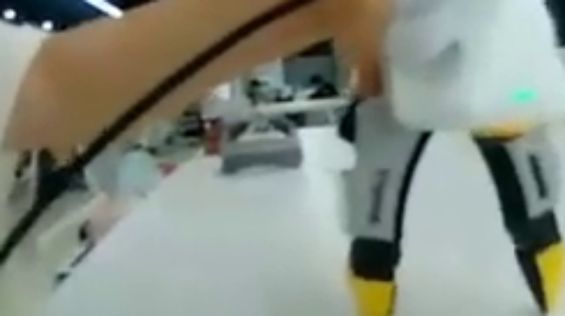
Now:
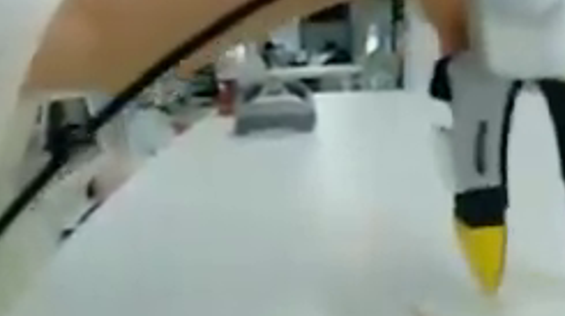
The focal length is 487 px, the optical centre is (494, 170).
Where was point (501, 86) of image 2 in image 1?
moved
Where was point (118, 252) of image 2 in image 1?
[110, 293]
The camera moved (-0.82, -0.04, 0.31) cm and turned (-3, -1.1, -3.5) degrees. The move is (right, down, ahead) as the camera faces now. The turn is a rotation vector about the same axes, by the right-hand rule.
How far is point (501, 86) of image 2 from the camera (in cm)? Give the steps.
Same point in image 1: it moved, so can't triangulate
Depth ≈ 23.7 cm
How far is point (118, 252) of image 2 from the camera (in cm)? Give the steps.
Same point in image 1: (110, 293)
Lens distortion: too large to triangulate
Depth ≈ 30.3 cm
